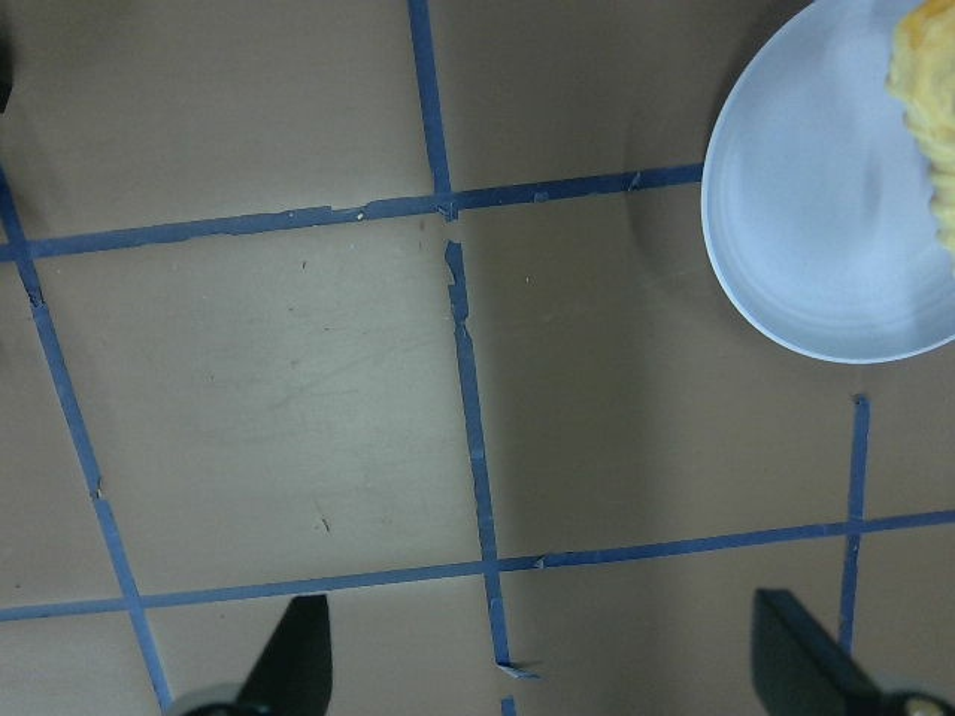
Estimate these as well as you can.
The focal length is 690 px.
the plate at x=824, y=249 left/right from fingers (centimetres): right 18
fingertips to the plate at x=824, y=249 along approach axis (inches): 10
